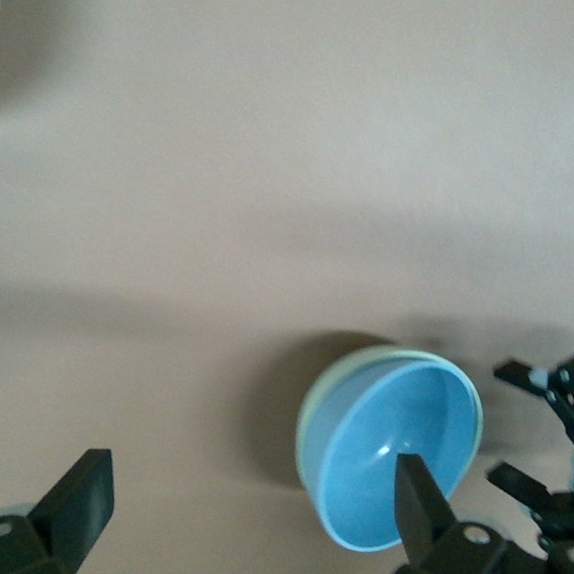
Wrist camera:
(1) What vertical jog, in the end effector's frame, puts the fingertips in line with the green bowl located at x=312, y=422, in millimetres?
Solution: 33 millimetres down
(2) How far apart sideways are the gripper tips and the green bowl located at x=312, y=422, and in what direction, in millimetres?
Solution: 28 millimetres to the right
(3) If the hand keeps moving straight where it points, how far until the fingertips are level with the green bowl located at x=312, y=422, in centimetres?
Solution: Approx. 14.8 centimetres
